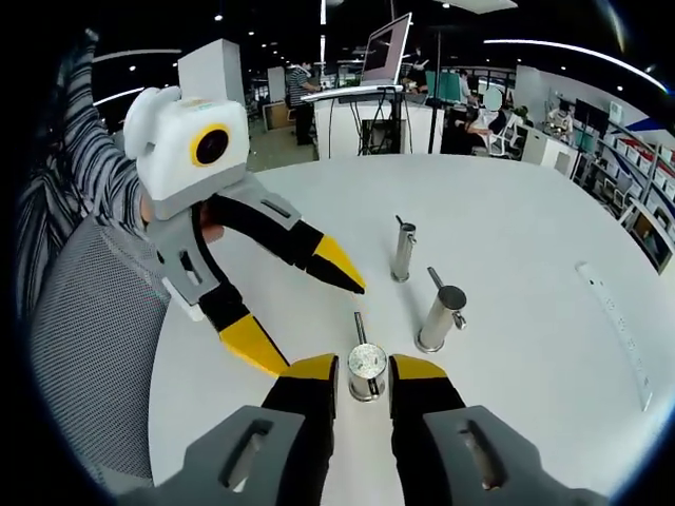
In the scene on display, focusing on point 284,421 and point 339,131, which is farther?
point 339,131

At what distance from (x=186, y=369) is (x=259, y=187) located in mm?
182

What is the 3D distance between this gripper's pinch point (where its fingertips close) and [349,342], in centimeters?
5.1

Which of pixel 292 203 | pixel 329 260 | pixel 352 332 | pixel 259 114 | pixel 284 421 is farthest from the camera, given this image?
pixel 259 114

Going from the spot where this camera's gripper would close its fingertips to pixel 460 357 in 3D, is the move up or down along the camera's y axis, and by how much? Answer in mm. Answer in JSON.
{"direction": "down", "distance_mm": 21}

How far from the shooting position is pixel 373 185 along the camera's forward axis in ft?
1.24

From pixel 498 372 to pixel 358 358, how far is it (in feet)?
0.44

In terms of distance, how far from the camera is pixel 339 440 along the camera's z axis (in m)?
0.12

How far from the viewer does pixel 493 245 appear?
10.02 inches

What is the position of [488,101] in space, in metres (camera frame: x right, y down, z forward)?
(1.469, -1.673, 1.600)

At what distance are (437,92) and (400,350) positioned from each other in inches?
70.98

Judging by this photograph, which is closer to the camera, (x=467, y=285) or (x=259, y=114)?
(x=467, y=285)

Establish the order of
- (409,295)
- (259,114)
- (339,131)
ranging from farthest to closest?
(259,114) → (339,131) → (409,295)

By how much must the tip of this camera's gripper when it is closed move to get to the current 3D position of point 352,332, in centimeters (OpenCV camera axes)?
(-0.3, 0.1, 5.6)

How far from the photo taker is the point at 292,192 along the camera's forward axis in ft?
1.23

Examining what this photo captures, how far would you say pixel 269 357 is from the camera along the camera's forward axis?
0.10 metres

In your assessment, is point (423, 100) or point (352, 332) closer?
point (352, 332)

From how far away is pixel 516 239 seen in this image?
0.857 ft

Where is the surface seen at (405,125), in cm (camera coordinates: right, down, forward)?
(47.8, -116.6, 168.4)

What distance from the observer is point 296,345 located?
174 millimetres

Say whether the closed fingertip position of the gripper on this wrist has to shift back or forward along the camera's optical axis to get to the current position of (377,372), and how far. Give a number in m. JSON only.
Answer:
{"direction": "back", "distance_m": 0.029}

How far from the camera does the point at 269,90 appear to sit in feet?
11.91

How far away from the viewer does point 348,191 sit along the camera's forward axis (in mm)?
363

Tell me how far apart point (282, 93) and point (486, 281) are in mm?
5287

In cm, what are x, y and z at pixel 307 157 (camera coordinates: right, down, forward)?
(-58.4, -134.3, 273.5)

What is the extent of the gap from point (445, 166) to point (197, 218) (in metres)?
0.50

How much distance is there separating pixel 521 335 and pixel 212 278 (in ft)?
0.83
